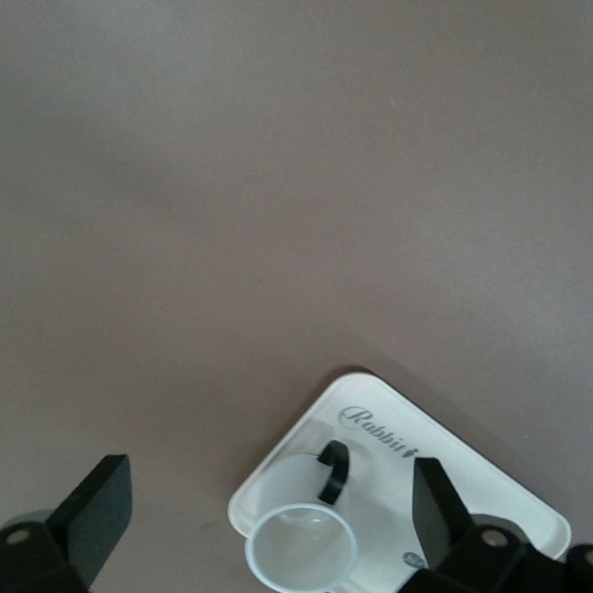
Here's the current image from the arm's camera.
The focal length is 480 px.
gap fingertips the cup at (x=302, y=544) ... 33.4 centimeters
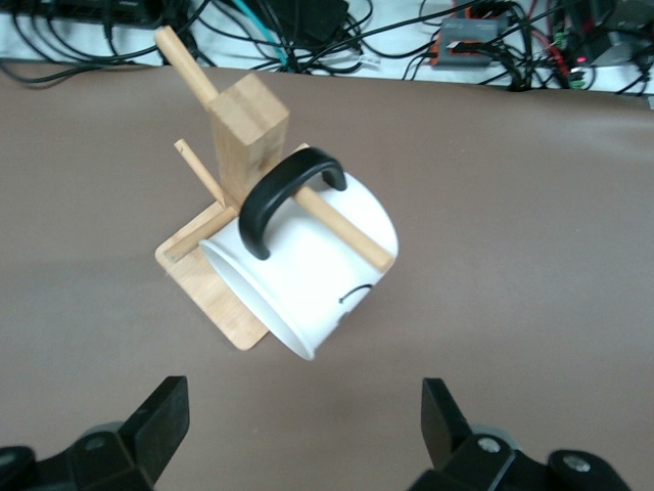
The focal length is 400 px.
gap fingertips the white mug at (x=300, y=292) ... 5.7 centimeters
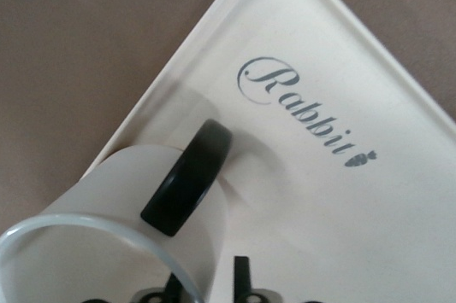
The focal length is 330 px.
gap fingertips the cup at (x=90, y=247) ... 6.9 centimeters
